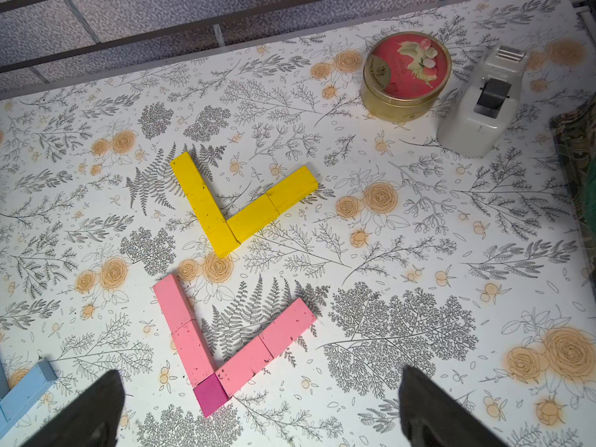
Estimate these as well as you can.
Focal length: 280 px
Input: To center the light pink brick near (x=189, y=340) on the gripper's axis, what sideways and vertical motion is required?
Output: Left by 3.2 inches, down by 6.5 inches.
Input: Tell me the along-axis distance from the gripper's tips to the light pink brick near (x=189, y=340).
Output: 6.7 inches.
